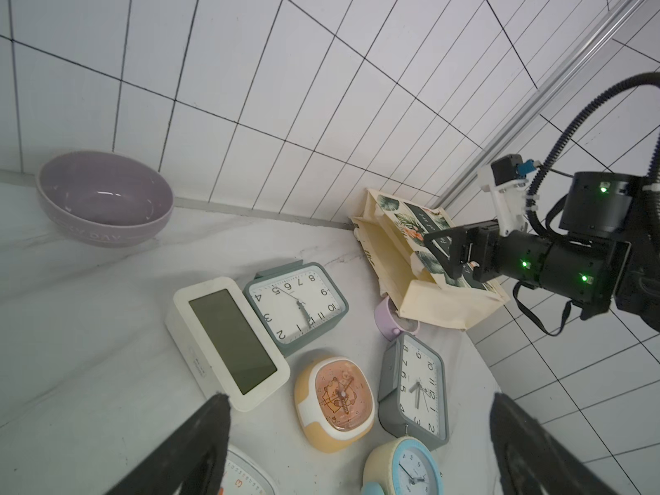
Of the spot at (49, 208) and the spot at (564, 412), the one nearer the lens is the spot at (49, 208).
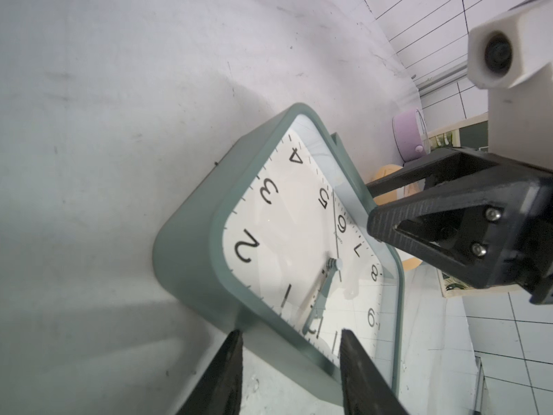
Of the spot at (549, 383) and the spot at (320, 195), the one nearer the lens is the spot at (320, 195).
